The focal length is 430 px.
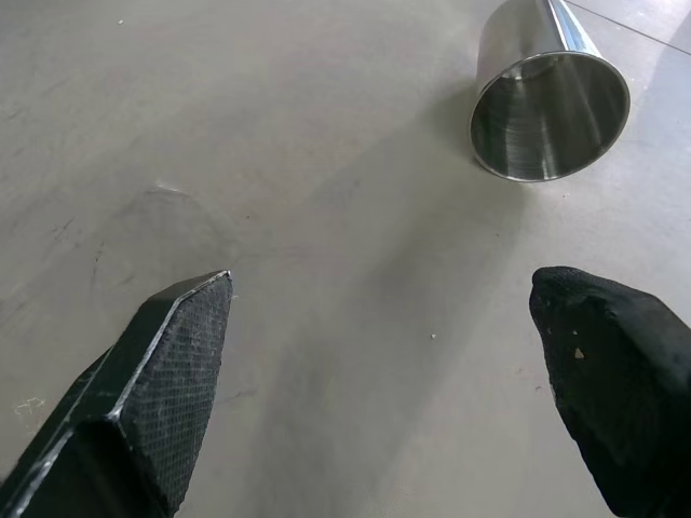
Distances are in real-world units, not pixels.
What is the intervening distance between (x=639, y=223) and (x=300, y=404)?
169 millimetres

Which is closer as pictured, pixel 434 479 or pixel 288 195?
pixel 434 479

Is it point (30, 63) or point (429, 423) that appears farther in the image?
point (30, 63)

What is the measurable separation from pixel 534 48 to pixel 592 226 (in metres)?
0.081

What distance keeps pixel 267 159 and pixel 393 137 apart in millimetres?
63

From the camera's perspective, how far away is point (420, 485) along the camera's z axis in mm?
130

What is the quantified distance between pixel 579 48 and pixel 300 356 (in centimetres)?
15.3

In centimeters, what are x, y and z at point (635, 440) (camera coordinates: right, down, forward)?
(4.4, 2.7, 6.3)

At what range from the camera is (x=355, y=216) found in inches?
7.16

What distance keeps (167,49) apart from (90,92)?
1.78 inches

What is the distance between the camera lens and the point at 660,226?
19.1 cm

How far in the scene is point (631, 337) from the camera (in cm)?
6.4

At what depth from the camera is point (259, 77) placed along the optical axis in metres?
0.214

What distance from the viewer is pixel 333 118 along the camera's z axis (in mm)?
209

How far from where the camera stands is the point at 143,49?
0.695 feet

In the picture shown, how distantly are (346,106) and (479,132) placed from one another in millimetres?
66

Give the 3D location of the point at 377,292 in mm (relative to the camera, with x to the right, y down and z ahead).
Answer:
(14, 13, 163)

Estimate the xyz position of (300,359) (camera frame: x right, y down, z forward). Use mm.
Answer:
(-14, 35, 146)

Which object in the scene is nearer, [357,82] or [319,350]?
[319,350]

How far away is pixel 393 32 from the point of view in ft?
0.811

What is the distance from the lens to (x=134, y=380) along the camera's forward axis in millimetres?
58
